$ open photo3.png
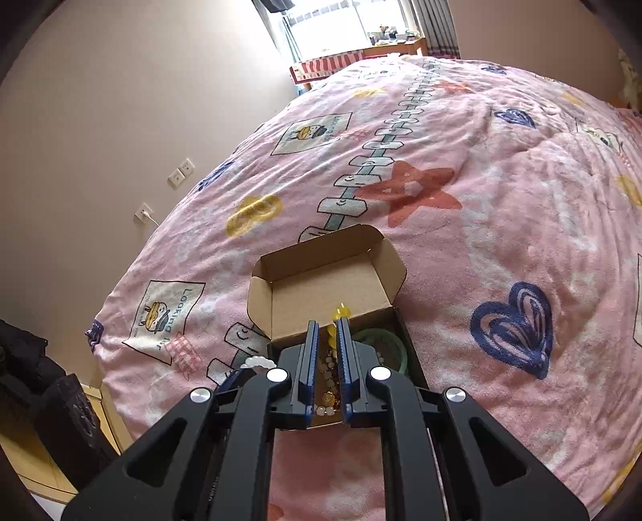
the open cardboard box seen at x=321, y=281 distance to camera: 0.315 m
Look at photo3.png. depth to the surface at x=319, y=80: 1.758 m
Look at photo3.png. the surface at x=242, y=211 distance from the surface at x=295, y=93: 1.911 m
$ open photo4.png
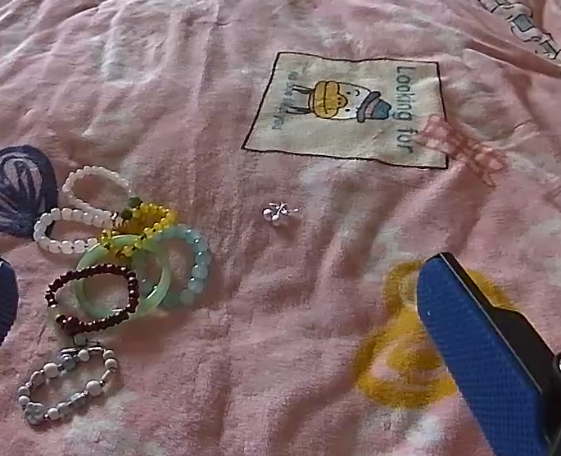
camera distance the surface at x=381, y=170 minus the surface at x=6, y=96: -0.067 m
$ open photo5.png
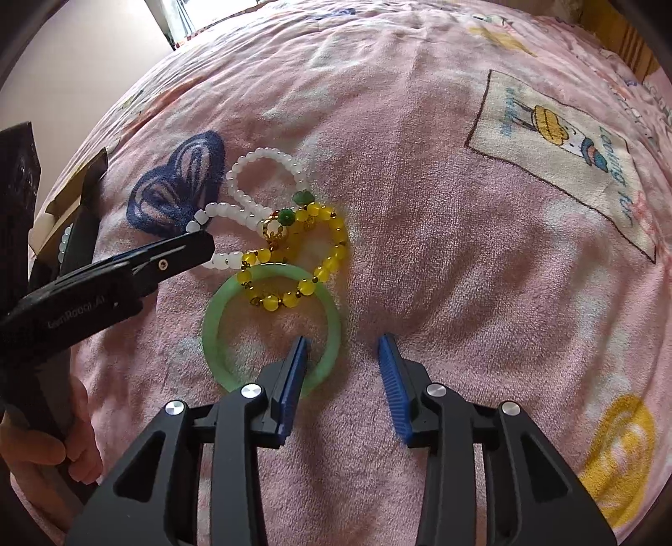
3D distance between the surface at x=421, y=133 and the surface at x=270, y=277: 0.125 m
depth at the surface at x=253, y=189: 0.161 m
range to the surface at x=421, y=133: 0.137 m
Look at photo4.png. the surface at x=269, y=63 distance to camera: 0.536 m
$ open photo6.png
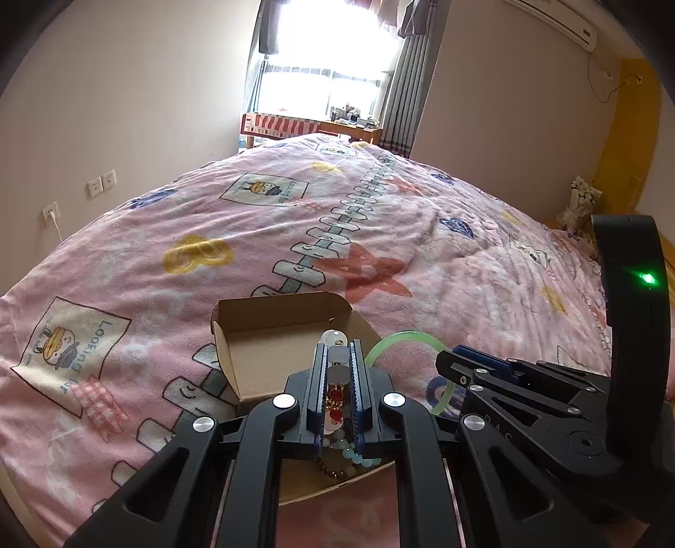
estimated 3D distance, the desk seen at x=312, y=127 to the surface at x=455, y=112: 1.098 m
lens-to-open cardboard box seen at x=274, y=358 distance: 0.278 m
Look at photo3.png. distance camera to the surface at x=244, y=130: 1.520 m
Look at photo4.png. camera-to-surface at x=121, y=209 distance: 0.410 m
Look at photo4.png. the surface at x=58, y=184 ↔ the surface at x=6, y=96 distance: 0.163 m
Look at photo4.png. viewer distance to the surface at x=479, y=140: 0.449 m
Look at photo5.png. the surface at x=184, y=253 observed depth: 0.116 m
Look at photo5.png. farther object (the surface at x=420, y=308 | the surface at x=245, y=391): the surface at x=420, y=308
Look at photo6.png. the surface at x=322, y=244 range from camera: 0.471 m
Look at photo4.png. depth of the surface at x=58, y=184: 0.421 m
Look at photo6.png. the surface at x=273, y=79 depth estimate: 2.102 m
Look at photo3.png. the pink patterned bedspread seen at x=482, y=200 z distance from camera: 0.309 m
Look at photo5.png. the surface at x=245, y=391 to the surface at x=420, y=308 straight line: 0.080 m
